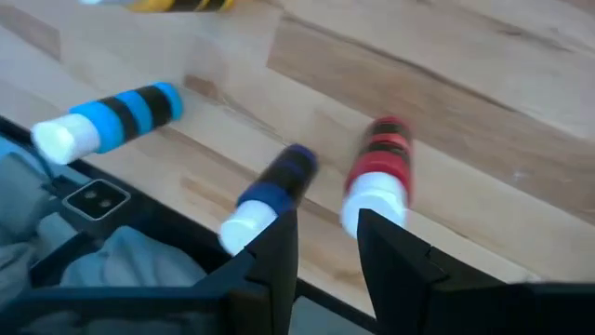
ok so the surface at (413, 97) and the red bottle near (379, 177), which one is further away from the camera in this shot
The surface at (413, 97)
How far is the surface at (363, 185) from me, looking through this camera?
13.5 centimetres
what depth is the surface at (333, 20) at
19.0 centimetres
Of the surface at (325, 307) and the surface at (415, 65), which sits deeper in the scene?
The surface at (325, 307)
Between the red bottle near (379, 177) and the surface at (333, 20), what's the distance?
11.3 centimetres
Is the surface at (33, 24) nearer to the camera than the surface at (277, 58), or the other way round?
The surface at (277, 58)
